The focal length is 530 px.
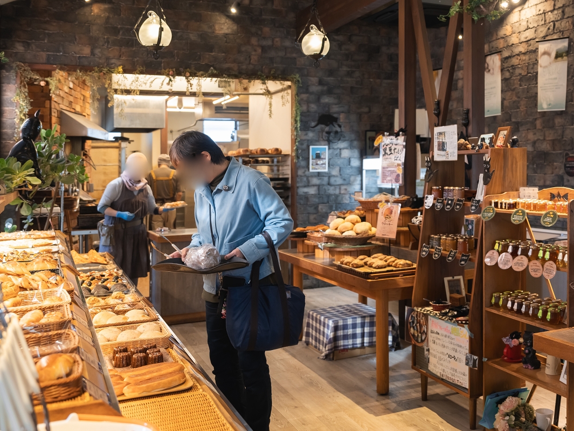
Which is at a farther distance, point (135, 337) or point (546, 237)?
point (546, 237)

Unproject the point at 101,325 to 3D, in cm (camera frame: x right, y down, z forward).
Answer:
(-82, 49, 235)

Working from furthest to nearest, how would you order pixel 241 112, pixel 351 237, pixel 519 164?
pixel 241 112 → pixel 351 237 → pixel 519 164

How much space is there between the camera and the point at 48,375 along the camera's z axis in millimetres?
1125

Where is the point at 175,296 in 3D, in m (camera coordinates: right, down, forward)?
(-1.21, 0.88, 5.78)

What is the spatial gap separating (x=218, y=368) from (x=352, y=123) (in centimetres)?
598

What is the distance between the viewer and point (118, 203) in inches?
223

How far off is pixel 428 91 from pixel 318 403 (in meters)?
3.07

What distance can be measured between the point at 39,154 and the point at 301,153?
3.88 meters

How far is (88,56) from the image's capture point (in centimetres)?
674

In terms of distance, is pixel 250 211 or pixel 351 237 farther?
pixel 351 237

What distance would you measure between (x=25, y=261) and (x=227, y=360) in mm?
1182

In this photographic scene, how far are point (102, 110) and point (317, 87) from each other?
647 centimetres

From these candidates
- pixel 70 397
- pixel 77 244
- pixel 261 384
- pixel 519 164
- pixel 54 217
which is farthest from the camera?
pixel 77 244

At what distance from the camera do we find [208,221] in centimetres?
281

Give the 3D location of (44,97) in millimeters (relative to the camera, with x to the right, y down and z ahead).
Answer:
(-3769, -1834, 8229)

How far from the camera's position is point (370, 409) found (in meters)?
3.64

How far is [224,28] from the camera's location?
7353 millimetres

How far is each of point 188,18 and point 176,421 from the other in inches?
257

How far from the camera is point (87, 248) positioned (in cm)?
814

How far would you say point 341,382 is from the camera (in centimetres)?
414

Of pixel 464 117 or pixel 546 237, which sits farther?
pixel 546 237

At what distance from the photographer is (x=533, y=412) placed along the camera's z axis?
3086 mm
